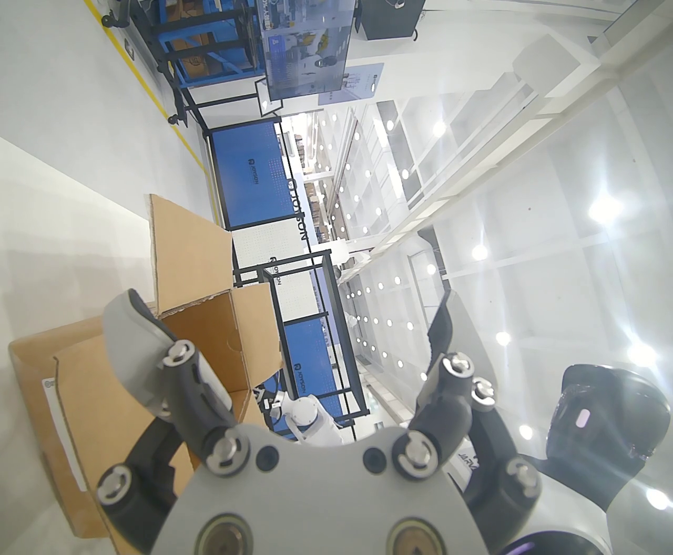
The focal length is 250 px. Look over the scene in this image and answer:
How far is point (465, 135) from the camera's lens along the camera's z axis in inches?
164.27

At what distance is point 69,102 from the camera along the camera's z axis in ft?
3.52

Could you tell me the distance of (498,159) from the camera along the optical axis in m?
4.02

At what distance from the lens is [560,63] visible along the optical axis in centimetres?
289.9

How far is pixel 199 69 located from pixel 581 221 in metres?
5.43

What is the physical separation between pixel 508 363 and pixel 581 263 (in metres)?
1.92

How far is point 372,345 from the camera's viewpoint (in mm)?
6816

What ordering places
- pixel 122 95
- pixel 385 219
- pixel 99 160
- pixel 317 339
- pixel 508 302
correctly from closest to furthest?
1. pixel 99 160
2. pixel 122 95
3. pixel 317 339
4. pixel 508 302
5. pixel 385 219

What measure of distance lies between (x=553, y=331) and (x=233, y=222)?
4.99 m

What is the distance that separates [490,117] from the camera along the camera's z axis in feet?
12.49

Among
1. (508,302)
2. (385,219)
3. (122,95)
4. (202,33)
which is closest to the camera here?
(122,95)

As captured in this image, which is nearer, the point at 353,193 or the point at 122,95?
the point at 122,95

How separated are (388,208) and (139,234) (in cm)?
577.6

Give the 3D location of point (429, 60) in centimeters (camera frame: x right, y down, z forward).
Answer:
(139.1, -286.6, 307.9)

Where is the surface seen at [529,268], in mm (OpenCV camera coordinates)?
(3345, -226, 3912)

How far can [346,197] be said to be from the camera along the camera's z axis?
6.16 m

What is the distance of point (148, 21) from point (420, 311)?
6.11 meters

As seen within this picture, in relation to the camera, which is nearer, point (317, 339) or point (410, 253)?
point (317, 339)

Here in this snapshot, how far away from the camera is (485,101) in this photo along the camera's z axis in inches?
150.36

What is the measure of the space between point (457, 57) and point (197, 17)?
3.17 meters

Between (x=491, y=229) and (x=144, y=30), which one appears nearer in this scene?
(x=144, y=30)

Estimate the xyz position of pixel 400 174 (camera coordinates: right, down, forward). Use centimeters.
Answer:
(170.2, -232.4, 535.8)

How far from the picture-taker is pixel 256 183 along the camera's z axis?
3394 millimetres
